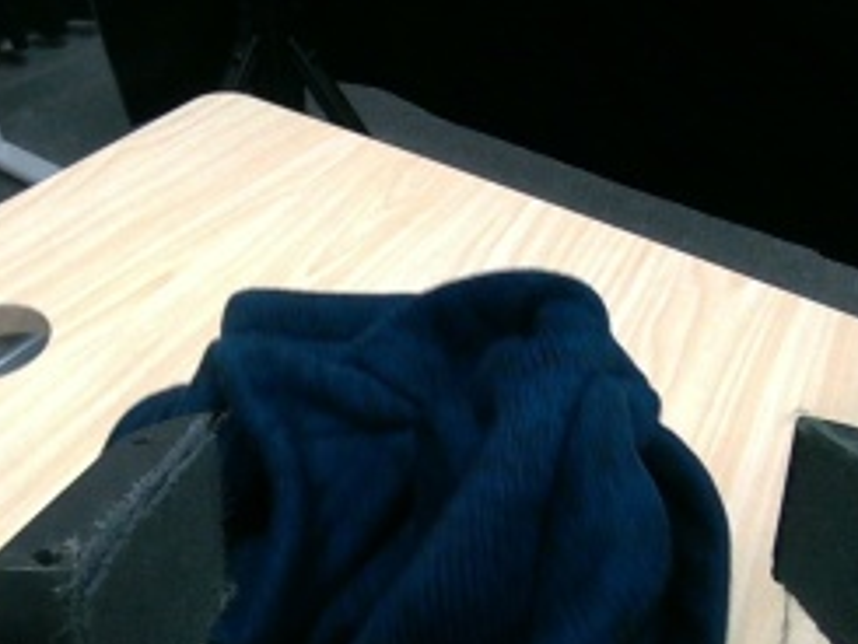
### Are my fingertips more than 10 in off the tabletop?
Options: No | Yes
No

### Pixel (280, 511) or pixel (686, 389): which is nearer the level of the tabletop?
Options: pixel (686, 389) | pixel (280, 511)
pixel (686, 389)

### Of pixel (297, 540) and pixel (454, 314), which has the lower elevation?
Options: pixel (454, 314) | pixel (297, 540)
pixel (297, 540)

